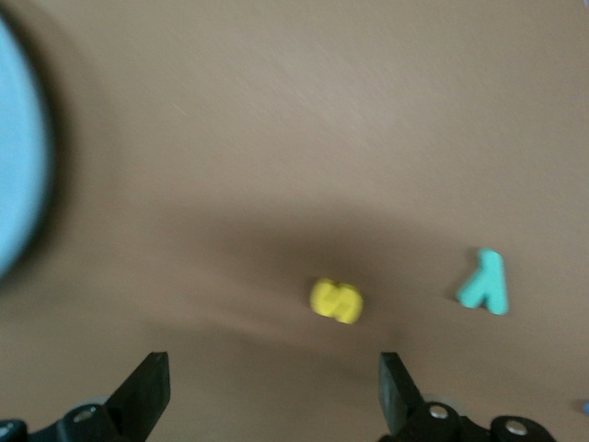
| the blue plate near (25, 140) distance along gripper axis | 1.4 cm |
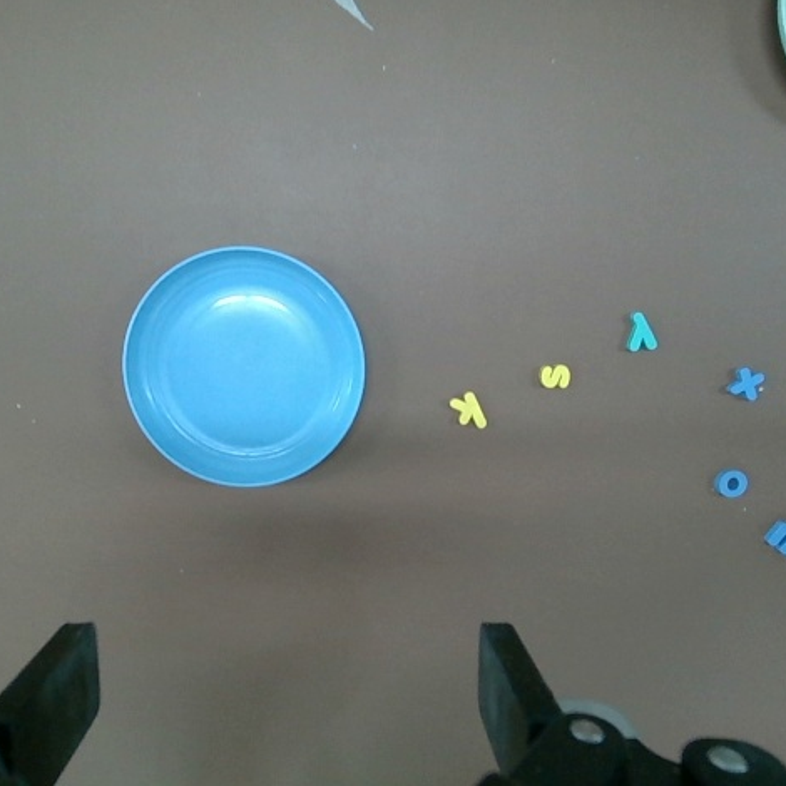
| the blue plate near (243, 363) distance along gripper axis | 38.7 cm |
